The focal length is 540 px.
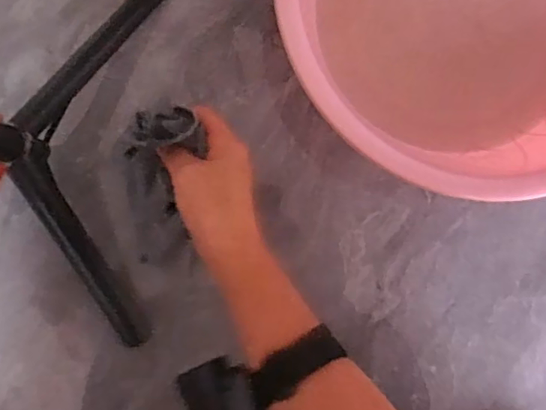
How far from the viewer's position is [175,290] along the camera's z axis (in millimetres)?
564

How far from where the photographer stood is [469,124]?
56.1 centimetres

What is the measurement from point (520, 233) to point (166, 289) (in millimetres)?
372

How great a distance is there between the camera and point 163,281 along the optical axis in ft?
1.843

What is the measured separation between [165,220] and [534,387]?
41.4 centimetres

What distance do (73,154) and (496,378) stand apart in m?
0.488

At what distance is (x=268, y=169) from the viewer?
553 millimetres

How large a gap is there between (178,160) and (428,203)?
27.7 centimetres

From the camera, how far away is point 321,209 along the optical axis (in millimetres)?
554

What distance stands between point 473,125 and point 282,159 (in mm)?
206

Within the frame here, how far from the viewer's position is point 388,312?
0.565 m

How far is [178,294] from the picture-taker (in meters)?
0.565

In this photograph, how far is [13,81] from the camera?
533mm

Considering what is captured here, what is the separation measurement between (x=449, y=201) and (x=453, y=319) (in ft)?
0.394

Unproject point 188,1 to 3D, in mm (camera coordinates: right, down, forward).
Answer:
(-88, -213, 544)

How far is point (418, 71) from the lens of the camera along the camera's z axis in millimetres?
562

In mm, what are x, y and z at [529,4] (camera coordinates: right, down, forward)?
(271, -212, 545)

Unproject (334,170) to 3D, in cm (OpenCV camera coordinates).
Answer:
(6.3, -3.7, 55.6)
